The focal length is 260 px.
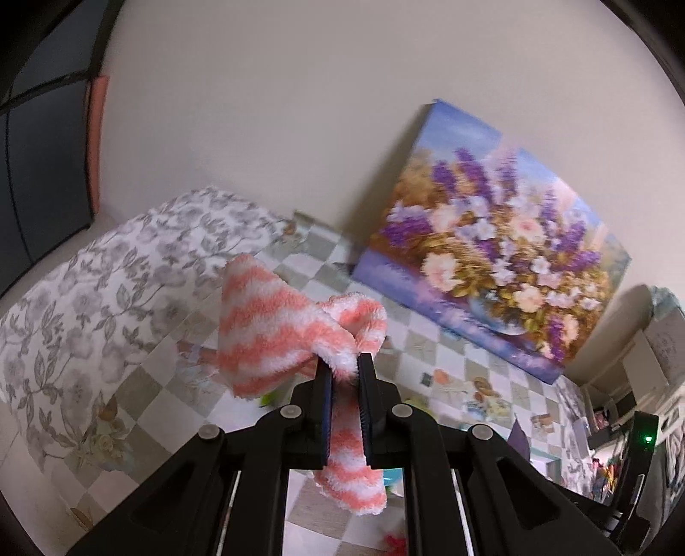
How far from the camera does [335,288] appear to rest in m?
0.487

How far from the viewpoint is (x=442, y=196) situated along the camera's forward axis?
1.401 ft

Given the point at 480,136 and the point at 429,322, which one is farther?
the point at 429,322

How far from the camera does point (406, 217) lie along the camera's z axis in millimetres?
456

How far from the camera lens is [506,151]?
36.2cm

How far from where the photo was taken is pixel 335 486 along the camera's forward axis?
9.9 centimetres

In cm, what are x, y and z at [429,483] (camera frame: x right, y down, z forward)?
(2.0, 4.3, 4.5)

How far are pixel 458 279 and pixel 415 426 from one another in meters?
0.458

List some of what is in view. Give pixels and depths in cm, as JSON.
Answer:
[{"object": "striped fluffy cloth", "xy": [273, 333], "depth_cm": 10.4}]

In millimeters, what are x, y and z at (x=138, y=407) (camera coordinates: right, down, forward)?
(-240, 135, 220)

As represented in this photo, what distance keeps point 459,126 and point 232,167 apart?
0.551m

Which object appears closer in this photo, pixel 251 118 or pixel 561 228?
pixel 561 228

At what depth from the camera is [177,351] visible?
0.294 m

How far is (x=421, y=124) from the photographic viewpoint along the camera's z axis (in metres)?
0.415

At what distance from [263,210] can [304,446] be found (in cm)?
62.6

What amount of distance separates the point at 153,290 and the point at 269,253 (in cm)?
23.6

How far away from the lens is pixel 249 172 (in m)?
0.589

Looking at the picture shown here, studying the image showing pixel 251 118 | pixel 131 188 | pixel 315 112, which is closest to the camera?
pixel 315 112
